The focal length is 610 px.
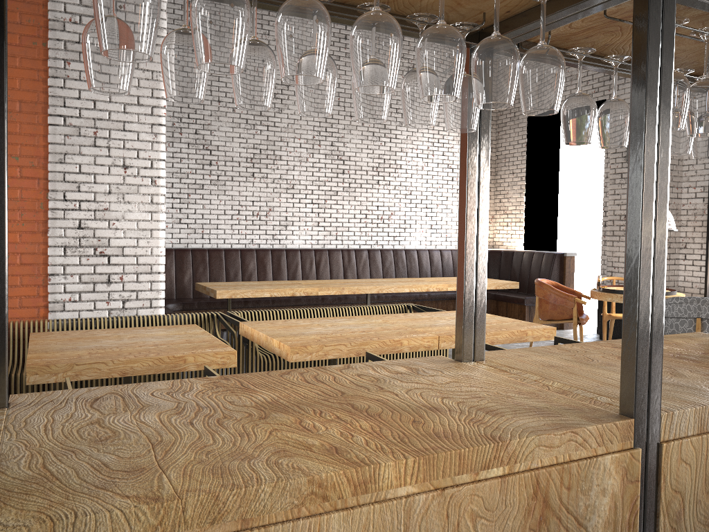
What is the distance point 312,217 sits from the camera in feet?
30.6

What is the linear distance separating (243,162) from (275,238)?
1198mm

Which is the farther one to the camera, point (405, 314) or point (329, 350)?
point (405, 314)

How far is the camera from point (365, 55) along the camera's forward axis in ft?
3.66

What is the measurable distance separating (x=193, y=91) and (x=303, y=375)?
2.44 feet

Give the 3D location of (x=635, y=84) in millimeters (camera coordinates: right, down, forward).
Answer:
(572, -343, 1251)

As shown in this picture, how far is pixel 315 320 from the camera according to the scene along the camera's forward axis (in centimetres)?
446

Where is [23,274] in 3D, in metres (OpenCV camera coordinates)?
(-2.41, 0.15, 4.48)

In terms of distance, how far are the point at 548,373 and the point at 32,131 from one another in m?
4.20

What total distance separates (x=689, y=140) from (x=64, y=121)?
4.16 meters

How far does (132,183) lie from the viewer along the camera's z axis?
4760 mm

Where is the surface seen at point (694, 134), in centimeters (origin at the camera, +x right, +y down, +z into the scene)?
(88, -31, 159)

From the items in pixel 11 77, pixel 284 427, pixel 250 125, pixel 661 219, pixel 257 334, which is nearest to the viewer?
pixel 284 427

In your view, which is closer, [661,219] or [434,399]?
[661,219]

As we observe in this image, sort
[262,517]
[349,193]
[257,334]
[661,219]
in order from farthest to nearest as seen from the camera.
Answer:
[349,193] > [257,334] > [661,219] > [262,517]

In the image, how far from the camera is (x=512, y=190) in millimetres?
10475

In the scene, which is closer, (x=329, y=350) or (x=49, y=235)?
(x=329, y=350)

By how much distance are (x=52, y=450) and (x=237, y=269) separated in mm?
7350

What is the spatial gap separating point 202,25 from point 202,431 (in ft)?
2.31

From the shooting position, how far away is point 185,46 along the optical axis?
1.23m

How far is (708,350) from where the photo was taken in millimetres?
2030

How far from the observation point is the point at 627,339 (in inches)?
49.9

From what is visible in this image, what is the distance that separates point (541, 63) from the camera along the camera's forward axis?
4.25 ft
